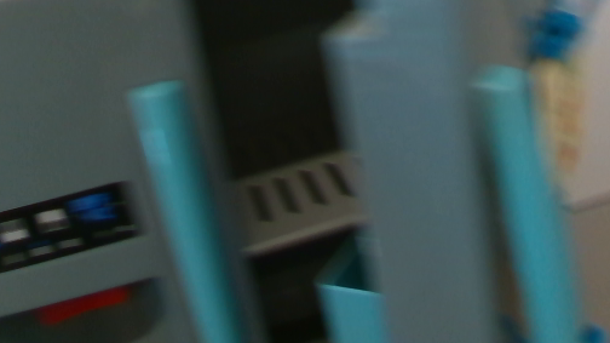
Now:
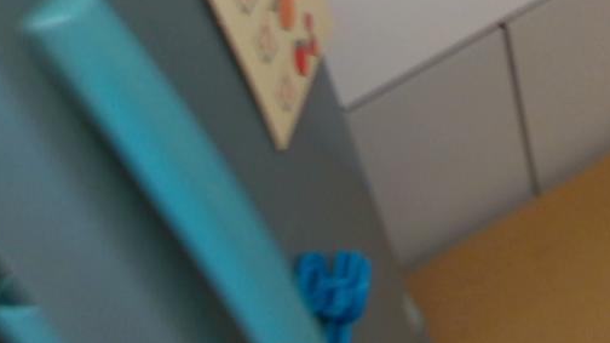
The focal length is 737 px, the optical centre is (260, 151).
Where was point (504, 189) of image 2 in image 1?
out of view
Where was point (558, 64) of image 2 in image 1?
out of view
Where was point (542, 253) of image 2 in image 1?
out of view
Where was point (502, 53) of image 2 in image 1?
out of view
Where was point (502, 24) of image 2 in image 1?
out of view
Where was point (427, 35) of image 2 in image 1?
[609, 181]
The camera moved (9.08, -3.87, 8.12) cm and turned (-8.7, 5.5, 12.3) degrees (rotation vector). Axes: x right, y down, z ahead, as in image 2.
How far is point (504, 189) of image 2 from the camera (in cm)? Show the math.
Same point in image 1: out of view, so can't triangulate
Estimated depth ≈ 64.3 cm
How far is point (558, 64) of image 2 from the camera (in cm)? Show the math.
Same point in image 1: out of view, so can't triangulate
Estimated depth ≈ 59.7 cm
